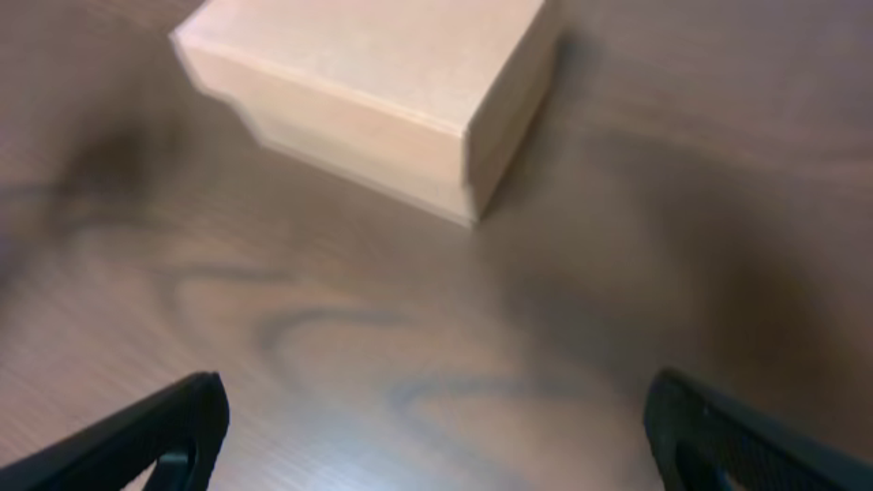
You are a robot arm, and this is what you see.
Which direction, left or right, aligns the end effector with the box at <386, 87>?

Left.

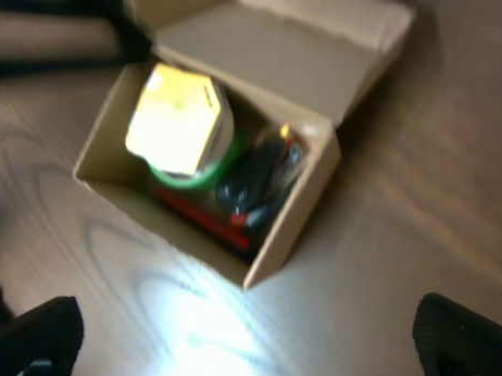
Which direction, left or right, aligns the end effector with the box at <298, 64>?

Right.

